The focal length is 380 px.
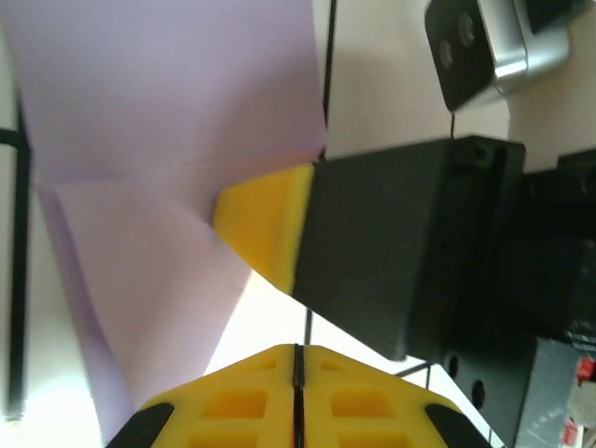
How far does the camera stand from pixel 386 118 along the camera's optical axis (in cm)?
18.1

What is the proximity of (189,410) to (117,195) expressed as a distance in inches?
2.70

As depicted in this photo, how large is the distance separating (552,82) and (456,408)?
97 millimetres

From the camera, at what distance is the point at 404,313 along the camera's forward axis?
0.095m

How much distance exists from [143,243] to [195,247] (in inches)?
0.68

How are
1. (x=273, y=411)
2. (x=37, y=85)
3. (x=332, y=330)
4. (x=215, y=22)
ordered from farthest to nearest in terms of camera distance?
(x=332, y=330) > (x=215, y=22) > (x=37, y=85) > (x=273, y=411)

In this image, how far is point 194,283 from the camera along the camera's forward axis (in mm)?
125

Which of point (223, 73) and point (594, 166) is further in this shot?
point (223, 73)

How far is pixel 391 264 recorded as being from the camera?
0.312ft

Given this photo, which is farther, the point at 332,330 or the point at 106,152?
the point at 332,330

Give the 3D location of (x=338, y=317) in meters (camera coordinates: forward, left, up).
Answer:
(0.099, -0.010, -0.024)

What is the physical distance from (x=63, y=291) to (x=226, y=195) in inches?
2.09

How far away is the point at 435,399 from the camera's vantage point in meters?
0.065

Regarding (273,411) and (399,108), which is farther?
(399,108)

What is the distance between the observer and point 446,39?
133 mm

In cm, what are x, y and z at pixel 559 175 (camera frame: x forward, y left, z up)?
(8.9, -6.2, 1.2)

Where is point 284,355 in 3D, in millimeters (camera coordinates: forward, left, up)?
(83, 3, -29)

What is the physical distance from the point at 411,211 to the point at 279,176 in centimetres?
3.6

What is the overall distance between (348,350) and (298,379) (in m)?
0.110

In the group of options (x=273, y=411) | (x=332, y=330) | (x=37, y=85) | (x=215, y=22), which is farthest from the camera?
(x=332, y=330)

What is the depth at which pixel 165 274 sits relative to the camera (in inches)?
4.66

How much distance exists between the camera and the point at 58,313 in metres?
0.100

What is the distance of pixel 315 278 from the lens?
10.0 centimetres
